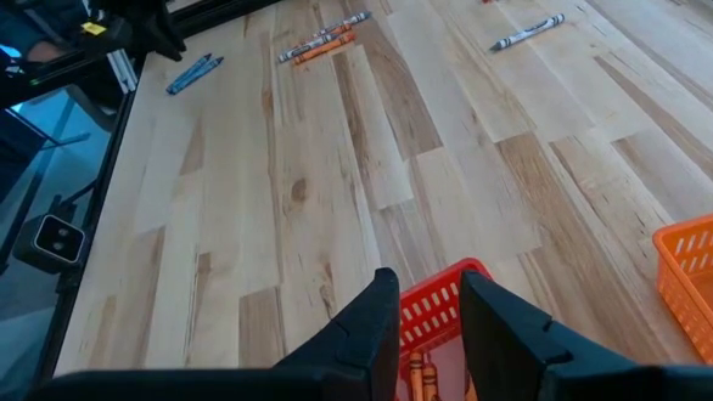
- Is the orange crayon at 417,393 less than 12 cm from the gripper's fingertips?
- no
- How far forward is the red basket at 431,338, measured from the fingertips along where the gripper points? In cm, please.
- The red basket at 431,338 lies ahead of the gripper tips, along the gripper axis, by 13.5 cm.
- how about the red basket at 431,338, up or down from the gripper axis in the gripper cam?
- For the jaws to point directly at the red basket at 431,338, the camera frame direction is down.
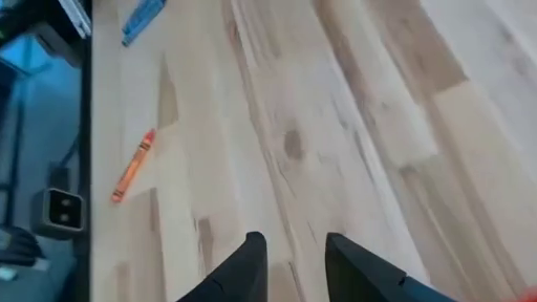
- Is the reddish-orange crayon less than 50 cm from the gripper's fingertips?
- yes
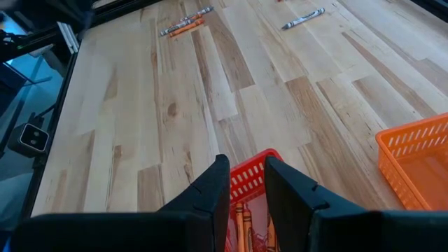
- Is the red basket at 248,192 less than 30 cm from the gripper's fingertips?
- yes
